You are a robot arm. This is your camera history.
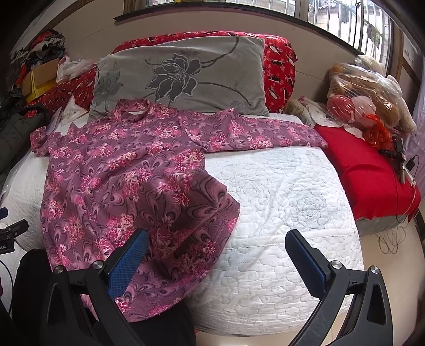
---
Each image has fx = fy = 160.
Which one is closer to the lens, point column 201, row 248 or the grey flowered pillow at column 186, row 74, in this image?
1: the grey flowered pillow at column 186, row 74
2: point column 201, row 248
2
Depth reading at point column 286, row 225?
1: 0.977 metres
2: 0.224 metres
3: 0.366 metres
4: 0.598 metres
2
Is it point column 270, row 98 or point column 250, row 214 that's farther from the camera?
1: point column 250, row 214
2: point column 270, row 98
2
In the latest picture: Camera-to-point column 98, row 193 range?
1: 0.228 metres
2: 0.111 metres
1
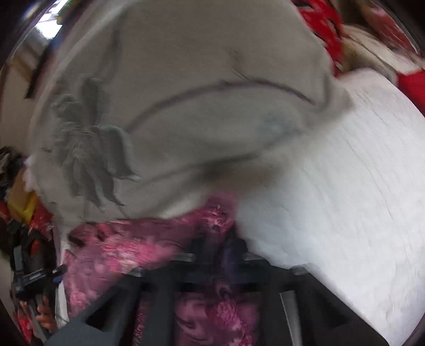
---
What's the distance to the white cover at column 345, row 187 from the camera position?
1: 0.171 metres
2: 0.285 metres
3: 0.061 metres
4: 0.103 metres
4
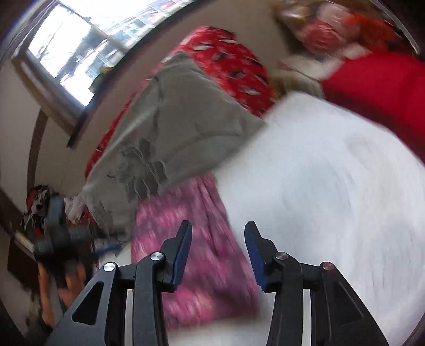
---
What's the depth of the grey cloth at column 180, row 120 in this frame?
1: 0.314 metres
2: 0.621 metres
1
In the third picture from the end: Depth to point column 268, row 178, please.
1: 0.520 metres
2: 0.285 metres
2
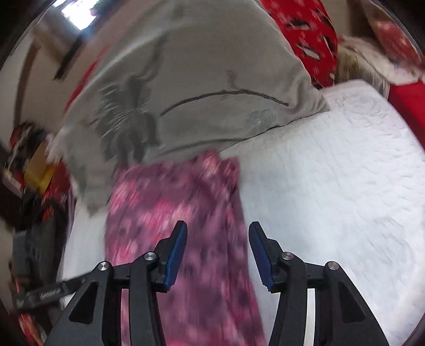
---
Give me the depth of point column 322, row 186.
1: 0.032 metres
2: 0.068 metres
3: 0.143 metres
3
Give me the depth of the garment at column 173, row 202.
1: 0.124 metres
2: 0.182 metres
2
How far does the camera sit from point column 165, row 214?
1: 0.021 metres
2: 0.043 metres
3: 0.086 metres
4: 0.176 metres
4
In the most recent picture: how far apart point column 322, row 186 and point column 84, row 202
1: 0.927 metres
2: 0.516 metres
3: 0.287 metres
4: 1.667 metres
2
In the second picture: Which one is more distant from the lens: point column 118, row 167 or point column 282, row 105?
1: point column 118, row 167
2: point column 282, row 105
1
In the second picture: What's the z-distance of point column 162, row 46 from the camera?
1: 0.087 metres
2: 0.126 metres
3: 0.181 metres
1
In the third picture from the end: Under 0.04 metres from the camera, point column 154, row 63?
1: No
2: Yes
1
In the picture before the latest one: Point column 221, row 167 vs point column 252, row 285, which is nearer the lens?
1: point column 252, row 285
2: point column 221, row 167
1
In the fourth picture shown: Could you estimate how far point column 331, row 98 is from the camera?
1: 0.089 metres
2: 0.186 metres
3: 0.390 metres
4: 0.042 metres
2
